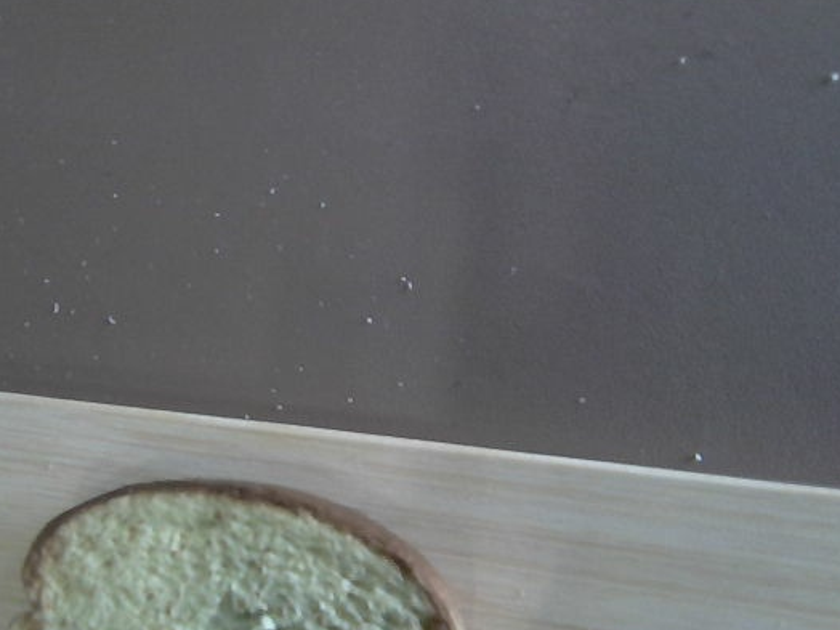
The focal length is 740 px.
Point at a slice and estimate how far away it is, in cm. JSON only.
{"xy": [204, 611], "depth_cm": 16.5}
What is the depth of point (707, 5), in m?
0.186
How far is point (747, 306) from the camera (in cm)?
17.6
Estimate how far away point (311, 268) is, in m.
0.204
